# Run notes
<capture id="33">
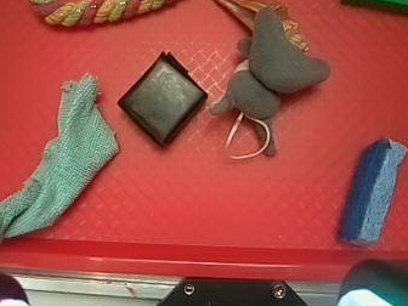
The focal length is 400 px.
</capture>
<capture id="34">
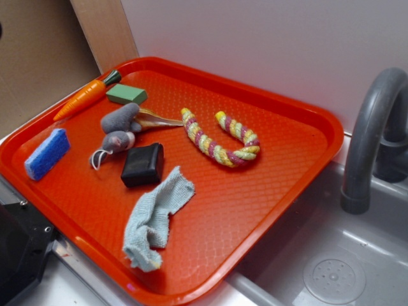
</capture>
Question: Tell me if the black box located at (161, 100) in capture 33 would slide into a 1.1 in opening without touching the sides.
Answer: No

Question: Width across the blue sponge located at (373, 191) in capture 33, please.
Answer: Approx. 1.0 in

